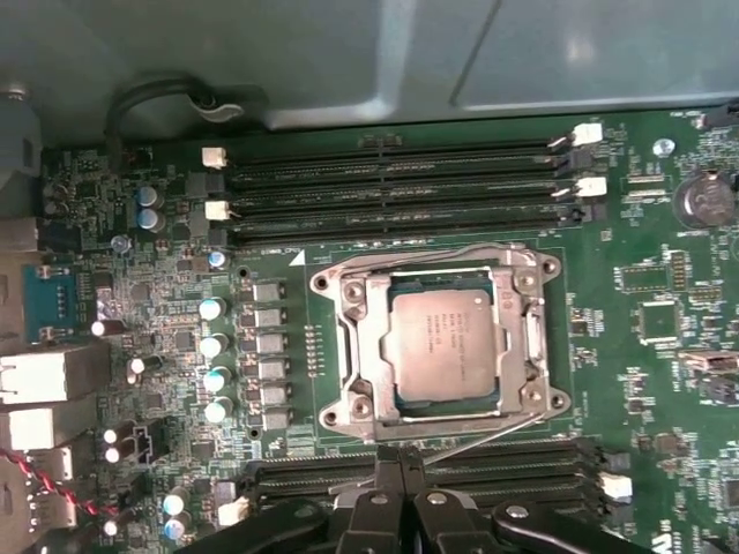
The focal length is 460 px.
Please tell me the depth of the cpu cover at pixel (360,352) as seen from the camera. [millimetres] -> Roughly 182 millimetres.
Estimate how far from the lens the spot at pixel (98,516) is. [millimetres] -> Roughly 180 millimetres.
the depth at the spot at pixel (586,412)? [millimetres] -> Roughly 189 millimetres.
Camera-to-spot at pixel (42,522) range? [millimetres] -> Roughly 172 millimetres.
